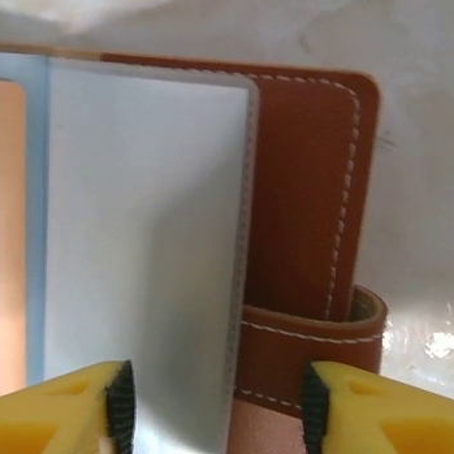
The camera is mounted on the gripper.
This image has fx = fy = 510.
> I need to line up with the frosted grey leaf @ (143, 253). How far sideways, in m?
0.014 meters to the left
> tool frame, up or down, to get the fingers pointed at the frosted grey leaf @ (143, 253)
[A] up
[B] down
A
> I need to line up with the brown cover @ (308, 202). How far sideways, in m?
0.016 meters to the right
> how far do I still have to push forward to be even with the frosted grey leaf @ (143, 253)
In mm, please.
12 millimeters
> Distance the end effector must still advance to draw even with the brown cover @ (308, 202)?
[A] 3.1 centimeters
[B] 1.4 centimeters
B
